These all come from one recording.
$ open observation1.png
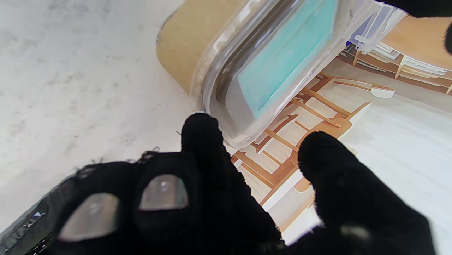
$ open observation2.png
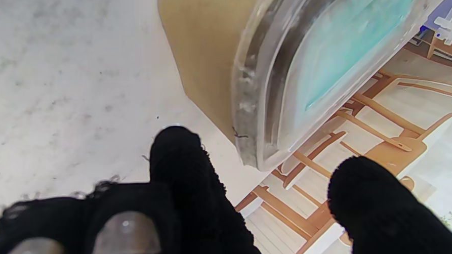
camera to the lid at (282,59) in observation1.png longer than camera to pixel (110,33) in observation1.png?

Yep

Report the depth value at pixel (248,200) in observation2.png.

The distance from the camera to pixel (248,200) in observation2.png is 17.9 inches.

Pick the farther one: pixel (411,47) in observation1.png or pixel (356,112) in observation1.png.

Between pixel (411,47) in observation1.png and pixel (356,112) in observation1.png, the greater distance from the camera belongs to pixel (411,47) in observation1.png.

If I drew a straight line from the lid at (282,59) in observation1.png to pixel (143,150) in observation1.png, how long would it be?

The vector from the lid at (282,59) in observation1.png to pixel (143,150) in observation1.png has a length of 6.1 inches.

